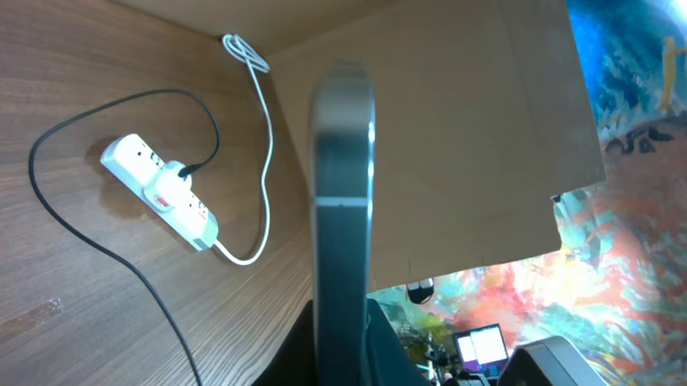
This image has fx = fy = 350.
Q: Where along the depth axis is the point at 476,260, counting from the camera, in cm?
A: About 100.1cm.
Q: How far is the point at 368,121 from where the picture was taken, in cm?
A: It's roughly 5.5cm from the lens.
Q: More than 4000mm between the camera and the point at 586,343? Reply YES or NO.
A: NO.
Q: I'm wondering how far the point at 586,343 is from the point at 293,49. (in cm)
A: Somewhere around 267.0cm.
